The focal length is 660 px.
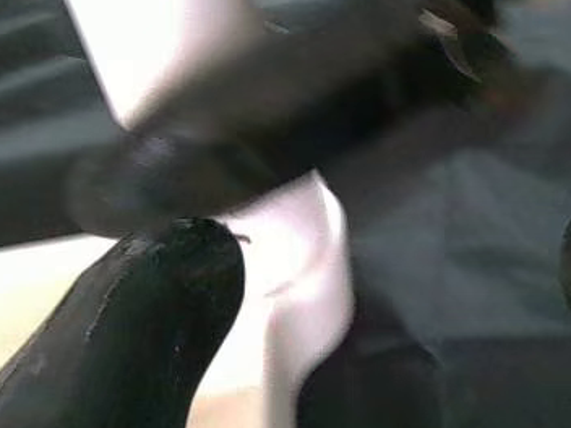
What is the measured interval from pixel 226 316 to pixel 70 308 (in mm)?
28

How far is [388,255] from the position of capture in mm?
309

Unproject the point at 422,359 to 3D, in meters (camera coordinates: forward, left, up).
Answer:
(0.264, -0.056, -0.059)

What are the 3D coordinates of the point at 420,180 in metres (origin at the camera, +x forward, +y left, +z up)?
(0.339, -0.071, 0.017)

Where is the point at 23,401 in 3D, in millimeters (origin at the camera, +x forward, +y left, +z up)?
(63, 24, -17)

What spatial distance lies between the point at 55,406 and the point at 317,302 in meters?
0.199

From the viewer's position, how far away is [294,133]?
0.374 ft

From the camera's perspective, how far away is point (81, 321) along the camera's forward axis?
0.231 feet

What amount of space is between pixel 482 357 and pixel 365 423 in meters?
0.053

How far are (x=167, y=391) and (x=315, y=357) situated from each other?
0.203 metres

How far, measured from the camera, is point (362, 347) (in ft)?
0.904

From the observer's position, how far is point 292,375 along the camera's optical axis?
26.5 centimetres

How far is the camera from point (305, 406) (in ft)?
0.862

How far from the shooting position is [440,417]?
0.243 meters

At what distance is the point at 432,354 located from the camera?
0.264 metres

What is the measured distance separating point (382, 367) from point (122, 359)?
210mm

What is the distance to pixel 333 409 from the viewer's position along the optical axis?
0.259m
